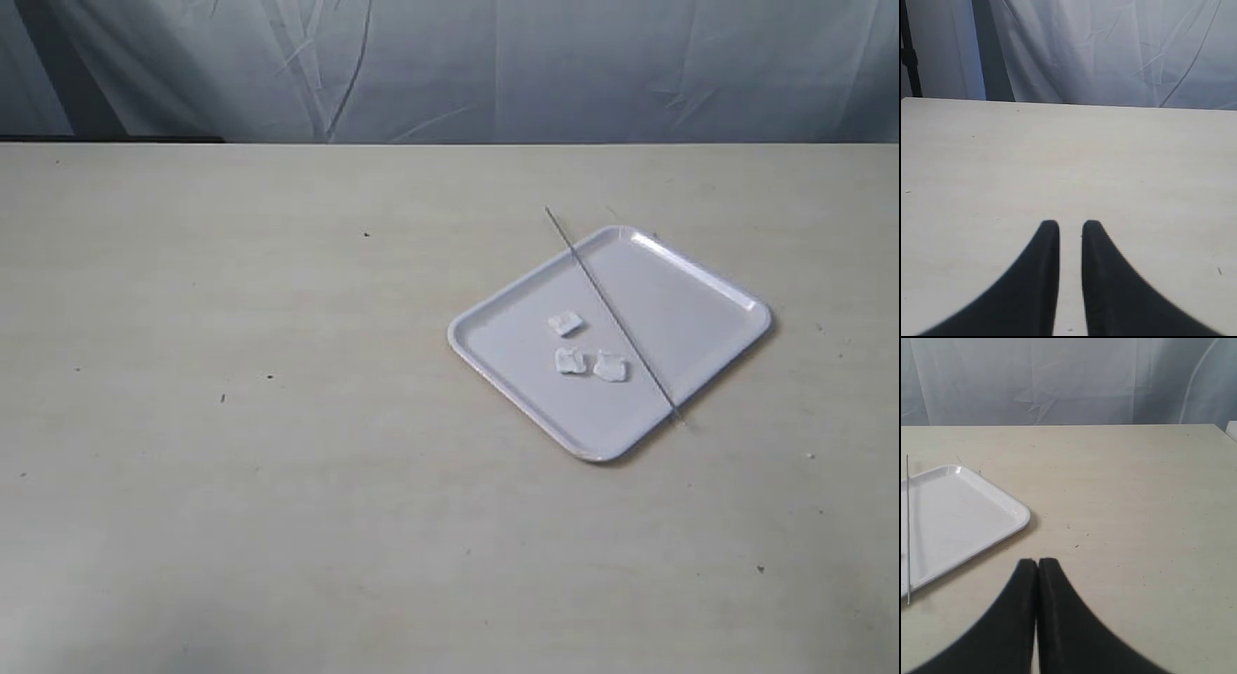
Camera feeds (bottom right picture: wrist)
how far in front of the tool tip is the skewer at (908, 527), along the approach 0.271 meters
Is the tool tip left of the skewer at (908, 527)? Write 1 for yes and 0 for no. 0
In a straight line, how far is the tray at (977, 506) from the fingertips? 0.337 meters
